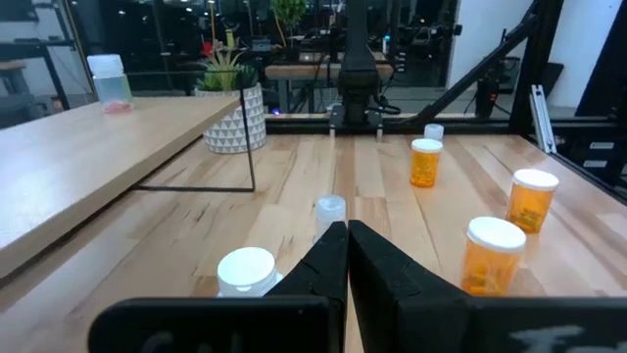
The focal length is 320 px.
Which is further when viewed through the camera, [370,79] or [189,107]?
[370,79]

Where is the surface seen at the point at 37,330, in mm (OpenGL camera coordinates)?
(-248, -134, -280)

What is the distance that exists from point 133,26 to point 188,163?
3.478 metres

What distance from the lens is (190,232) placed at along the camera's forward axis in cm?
40.4

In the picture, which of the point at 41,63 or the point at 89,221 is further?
the point at 41,63

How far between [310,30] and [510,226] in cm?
216.1

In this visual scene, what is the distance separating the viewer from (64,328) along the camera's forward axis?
0.281m

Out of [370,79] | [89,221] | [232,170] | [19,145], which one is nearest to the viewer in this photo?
[19,145]

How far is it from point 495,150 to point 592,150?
0.266 meters

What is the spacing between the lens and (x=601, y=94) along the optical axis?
2067mm

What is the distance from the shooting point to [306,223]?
0.416m

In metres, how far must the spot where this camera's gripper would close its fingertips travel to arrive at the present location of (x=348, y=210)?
0.333

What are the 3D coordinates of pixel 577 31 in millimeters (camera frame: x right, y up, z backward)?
(2466, 1401, -2966)

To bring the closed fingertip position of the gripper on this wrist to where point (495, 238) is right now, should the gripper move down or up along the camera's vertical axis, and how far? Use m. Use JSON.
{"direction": "down", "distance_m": 0.030}

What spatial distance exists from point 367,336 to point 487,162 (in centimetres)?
58.0

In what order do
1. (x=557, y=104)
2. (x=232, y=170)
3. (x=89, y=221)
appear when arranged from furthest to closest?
(x=557, y=104), (x=232, y=170), (x=89, y=221)

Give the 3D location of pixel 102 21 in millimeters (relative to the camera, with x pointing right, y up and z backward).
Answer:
(-2176, 1617, -3188)

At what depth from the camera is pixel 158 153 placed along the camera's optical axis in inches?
9.95

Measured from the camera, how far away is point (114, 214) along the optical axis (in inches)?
17.67

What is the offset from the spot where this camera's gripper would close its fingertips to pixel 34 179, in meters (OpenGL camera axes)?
(-0.197, 0.019, -0.098)

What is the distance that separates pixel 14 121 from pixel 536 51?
10.708 ft

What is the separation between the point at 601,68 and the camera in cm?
207.1

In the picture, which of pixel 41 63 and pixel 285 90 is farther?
pixel 41 63

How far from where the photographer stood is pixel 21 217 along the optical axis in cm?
16.5

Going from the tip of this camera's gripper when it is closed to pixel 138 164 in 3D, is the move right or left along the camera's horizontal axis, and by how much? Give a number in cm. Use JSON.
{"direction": "left", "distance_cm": 13.9}

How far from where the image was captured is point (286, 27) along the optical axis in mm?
2244

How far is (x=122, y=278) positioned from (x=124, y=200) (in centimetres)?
19.2
